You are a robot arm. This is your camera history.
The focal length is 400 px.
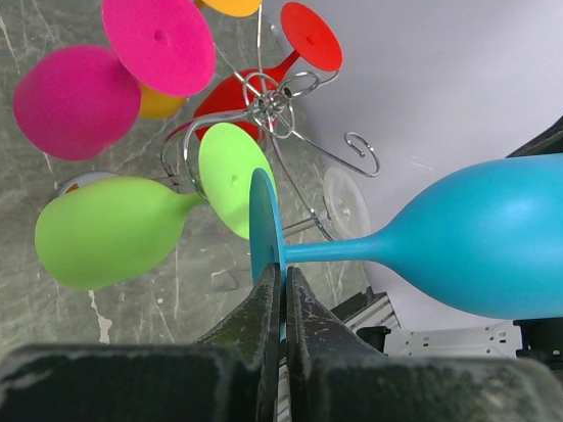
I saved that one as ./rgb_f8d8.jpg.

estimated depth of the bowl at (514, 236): 160 mm
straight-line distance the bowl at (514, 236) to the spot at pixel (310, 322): 114 mm
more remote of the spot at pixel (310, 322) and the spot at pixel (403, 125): the spot at pixel (403, 125)
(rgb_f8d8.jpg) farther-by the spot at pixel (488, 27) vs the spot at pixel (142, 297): 206 mm
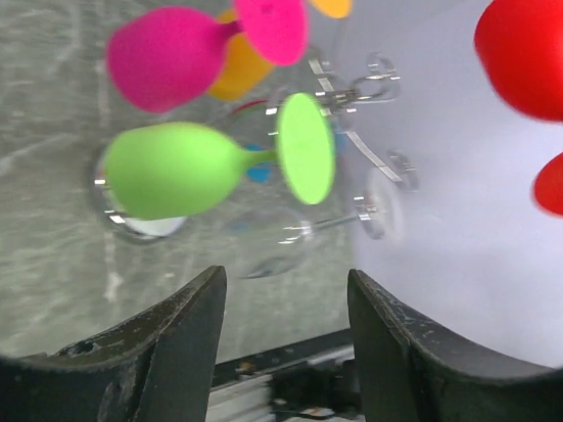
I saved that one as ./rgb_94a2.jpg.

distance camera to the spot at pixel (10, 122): 443 mm
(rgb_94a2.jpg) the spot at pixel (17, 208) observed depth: 428 mm
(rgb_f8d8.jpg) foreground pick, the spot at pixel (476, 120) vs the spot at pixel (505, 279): the spot at pixel (505, 279)
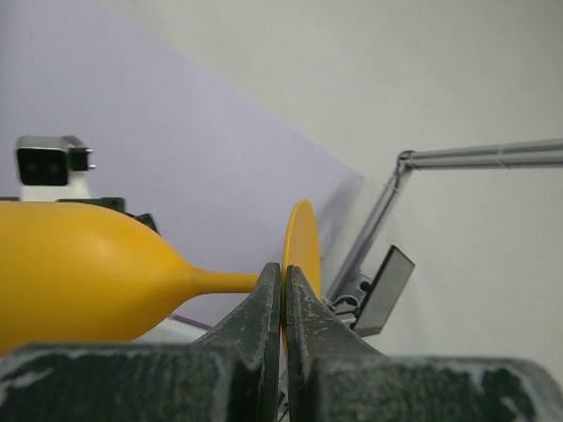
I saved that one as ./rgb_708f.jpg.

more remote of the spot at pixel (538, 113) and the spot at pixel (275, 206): the spot at pixel (538, 113)
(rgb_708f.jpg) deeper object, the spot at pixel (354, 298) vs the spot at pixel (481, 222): the spot at pixel (481, 222)
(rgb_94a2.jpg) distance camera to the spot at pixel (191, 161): 291 mm
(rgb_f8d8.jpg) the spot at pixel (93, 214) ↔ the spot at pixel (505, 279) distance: 250 mm
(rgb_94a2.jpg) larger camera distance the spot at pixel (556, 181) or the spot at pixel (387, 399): the spot at pixel (556, 181)
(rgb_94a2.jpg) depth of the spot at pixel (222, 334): 598 mm
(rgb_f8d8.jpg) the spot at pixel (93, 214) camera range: 274 mm
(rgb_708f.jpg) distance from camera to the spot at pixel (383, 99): 997 mm
